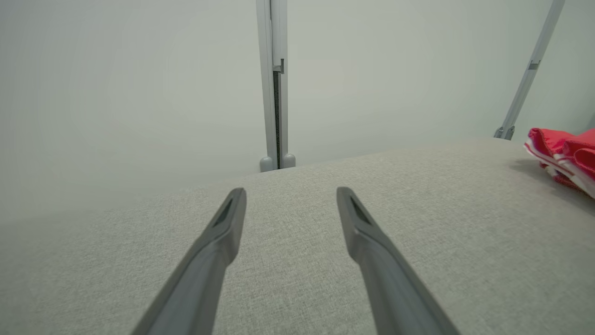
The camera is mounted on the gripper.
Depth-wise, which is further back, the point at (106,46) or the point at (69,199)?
point at (69,199)
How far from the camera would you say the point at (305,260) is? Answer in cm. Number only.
20.7
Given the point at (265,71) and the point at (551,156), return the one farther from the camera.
point at (265,71)
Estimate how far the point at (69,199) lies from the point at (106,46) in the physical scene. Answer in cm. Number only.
40.1
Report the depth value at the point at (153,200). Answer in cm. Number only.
30.3
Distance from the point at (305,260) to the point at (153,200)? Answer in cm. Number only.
22.9
